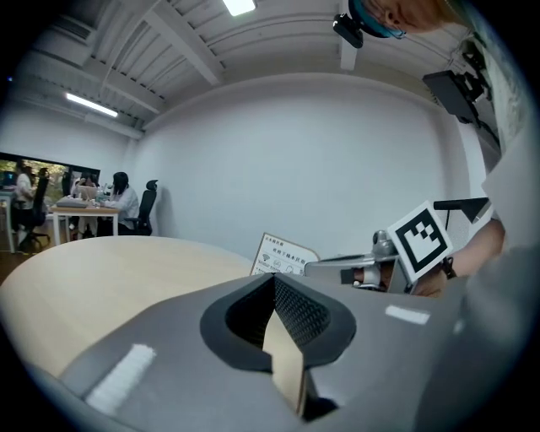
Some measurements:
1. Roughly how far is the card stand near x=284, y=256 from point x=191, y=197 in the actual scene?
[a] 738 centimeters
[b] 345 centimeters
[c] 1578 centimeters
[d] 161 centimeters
[d] 161 centimeters
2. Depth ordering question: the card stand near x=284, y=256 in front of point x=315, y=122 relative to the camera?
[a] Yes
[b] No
[a] Yes
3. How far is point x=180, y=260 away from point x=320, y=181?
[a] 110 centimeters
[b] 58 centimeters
[a] 110 centimeters
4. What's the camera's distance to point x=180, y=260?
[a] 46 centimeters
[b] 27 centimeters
[a] 46 centimeters
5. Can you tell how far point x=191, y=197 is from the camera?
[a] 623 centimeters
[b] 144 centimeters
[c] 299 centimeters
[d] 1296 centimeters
[b] 144 centimeters
